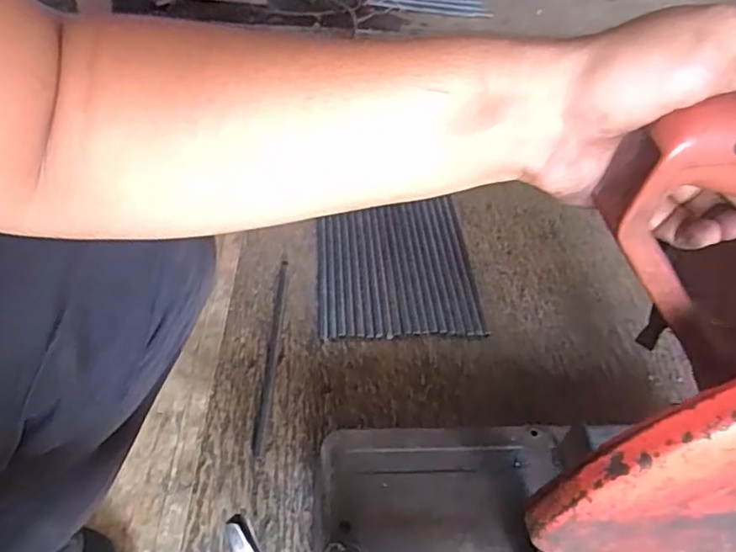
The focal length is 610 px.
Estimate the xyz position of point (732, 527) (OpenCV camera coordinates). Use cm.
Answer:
(15.8, 10.9, 26.5)

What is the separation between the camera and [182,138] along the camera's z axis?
252mm

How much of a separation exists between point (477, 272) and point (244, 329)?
342mm

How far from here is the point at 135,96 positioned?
25.0 centimetres

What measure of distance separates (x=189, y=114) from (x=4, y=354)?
6.25 inches

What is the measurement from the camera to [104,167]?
0.848 feet

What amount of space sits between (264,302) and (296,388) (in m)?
0.147

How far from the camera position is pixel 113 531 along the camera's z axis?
60.1cm

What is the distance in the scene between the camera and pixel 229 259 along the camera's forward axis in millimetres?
880

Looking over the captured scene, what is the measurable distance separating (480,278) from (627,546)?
0.625 m

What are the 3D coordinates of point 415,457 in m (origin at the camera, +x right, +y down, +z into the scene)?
(0.048, 0.183, 0.617)

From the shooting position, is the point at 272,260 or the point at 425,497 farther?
the point at 272,260

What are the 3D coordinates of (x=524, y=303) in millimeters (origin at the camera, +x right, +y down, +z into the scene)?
(221, 39, 863)

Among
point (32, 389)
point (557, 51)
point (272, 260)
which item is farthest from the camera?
point (272, 260)

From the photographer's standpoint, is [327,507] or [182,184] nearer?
[182,184]

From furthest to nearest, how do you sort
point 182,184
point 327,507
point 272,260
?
1. point 272,260
2. point 327,507
3. point 182,184

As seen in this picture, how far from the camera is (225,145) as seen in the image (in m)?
0.253

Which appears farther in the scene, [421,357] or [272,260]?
[272,260]

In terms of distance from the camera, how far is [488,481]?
1.982 feet

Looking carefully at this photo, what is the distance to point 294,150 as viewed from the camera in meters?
0.253

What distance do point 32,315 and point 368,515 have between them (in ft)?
1.226

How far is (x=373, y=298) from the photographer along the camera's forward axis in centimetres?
83.5

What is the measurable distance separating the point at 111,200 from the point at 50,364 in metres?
0.108
